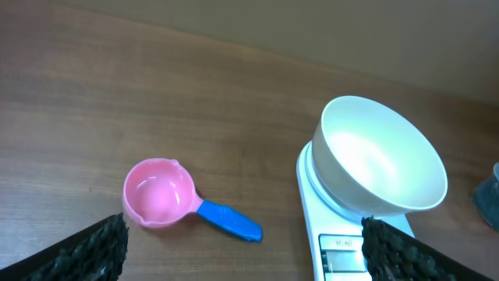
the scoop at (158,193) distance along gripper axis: 161 millimetres
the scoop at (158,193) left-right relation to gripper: Left
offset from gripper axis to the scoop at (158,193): Left by 104 millimetres, then down by 109 millimetres
